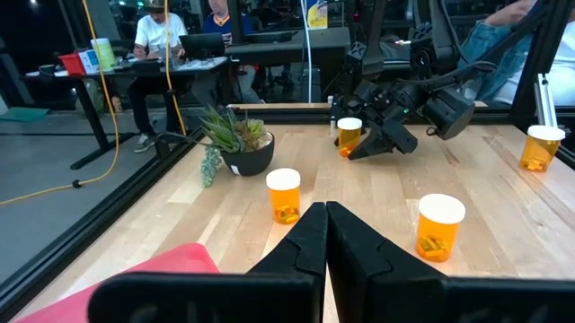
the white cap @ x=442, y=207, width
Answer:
The width across the white cap @ x=442, y=207 works out to 0.045 m.
